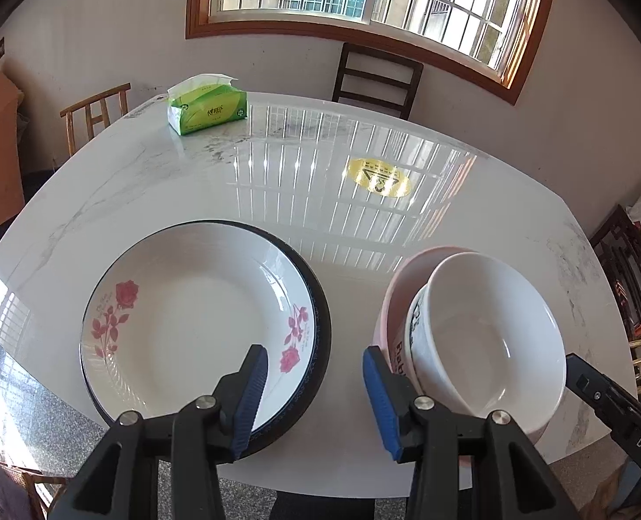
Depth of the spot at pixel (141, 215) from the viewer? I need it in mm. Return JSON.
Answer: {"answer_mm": 265}
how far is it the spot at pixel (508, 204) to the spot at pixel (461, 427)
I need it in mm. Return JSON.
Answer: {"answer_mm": 530}
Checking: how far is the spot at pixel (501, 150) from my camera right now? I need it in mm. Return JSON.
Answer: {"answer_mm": 1102}
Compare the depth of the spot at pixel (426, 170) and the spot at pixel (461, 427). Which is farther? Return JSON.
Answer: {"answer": "spot at pixel (426, 170)"}
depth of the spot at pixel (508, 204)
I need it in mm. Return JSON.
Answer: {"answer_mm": 437}
